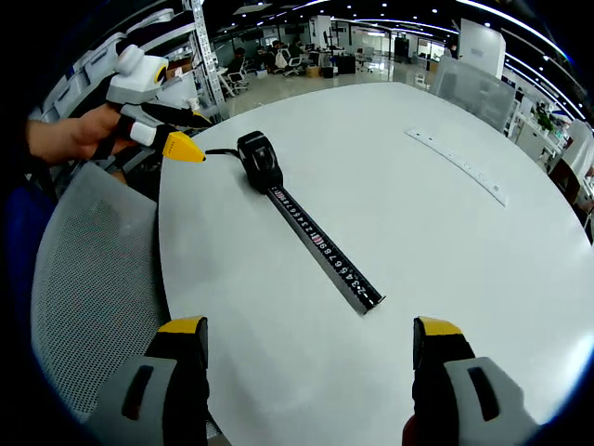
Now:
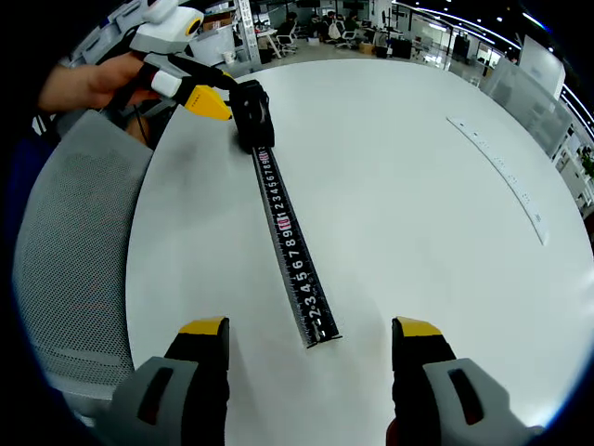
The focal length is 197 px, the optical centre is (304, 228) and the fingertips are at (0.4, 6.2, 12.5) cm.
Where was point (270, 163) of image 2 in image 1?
[287, 199]
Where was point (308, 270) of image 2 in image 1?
[347, 265]
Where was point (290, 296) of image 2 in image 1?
[340, 285]
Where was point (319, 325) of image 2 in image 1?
[367, 297]
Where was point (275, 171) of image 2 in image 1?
[294, 204]
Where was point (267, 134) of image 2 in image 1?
[278, 176]
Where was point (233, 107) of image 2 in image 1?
[246, 156]
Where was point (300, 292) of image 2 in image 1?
[346, 280]
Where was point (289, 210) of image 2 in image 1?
[317, 230]
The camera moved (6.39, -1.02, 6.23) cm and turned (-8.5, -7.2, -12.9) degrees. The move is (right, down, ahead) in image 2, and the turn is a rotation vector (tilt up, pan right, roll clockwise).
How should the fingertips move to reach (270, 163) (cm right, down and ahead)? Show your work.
Same point in image 1: (287, 199)
Lens distortion: small
Corrected for the turn = (287, 199) rotated by (8.5, 7.2, 12.9) degrees = (322, 168)
Shift in x = 322 - 270 = 52 px
Pixels from centre = 322 - 304 = 18 px
Depth = (focal length * move right - pixels from centre * move ahead) / shift = (197 * 6.39 - 18 * 6.23) / 52 = (1258.83 - 112.14) / 52 = 1146.69 / 52 = 22.1 cm
Right of the camera ≈ -4.0 cm
Down from the camera ≈ -7.5 cm
Offset = (right, down, depth) - fingertips = (-4.0, -7.5, 22.1) - (0.4, 6.2, 12.5) = (-4.4, -13.7, 9.6) cm
Between the fingers? no
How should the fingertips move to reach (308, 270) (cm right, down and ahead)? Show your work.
Same point in image 1: (347, 265)
Lens distortion: small
Corrected for the turn = (347, 265) rotated by (8.5, 7.2, 12.9) degrees = (366, 248)
Shift in x = 366 - 308 = 58 px
Pixels from centre = 366 - 304 = 62 px
Depth = (focal length * move right - pixels from centre * move ahead) / shift = (197 * 6.39 - 62 * 6.23) / 58 = (1258.83 - 386.26) / 58 = 872.57 / 58 = 15.0 cm
Right of the camera = (x - centre x) * depth / focal length = (308 - 304) * 15.0 / 197 = 0.3 cm
Down from the camera = (y - centre y) * depth / focal length = (270 - 228) * 15.0 / 197 = 3.2 cm
Offset = (right, down, depth) - fingertips = (0.3, 3.2, 15.0) - (0.4, 6.2, 12.5) = (-0.1, -3.0, 2.5) cm
Between the fingers? no
